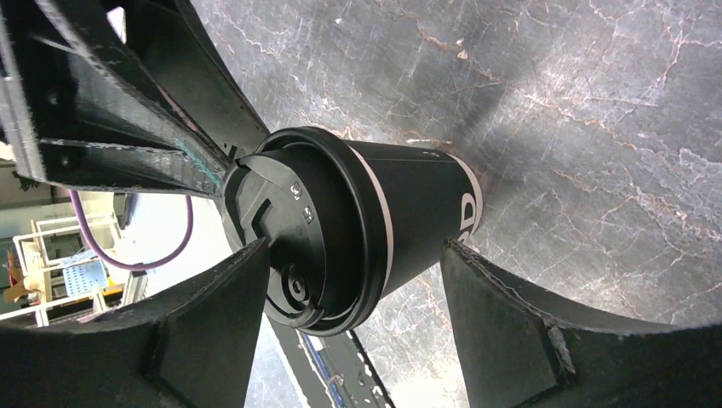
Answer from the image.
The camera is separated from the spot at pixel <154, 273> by 70.7 centimetres.
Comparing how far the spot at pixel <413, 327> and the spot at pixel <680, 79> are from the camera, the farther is the spot at pixel <413, 327>.
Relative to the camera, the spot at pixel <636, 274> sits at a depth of 16.4 centimetres.
